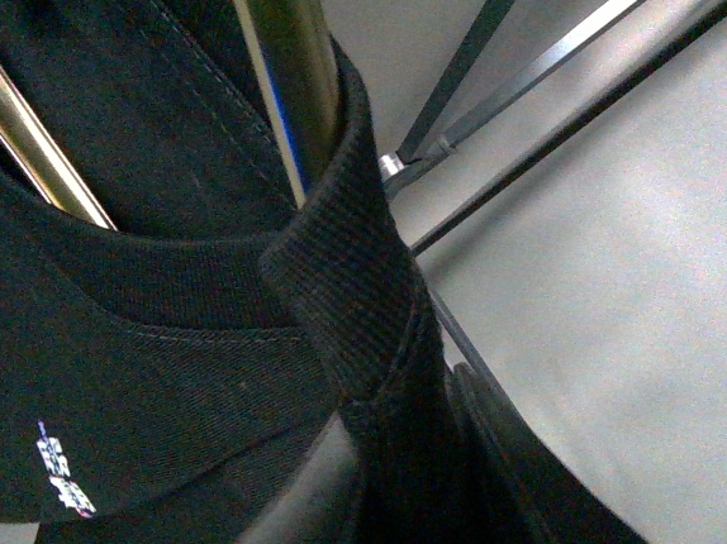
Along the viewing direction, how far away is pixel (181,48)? Close to 0.094 meters.
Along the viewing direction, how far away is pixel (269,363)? Close to 0.111 meters.
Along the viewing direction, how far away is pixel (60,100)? Close to 0.118 meters.
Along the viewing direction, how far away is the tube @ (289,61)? Close to 0.068 meters.
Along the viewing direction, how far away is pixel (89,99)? Close to 0.113 meters.
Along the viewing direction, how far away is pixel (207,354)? Close to 0.115 meters.
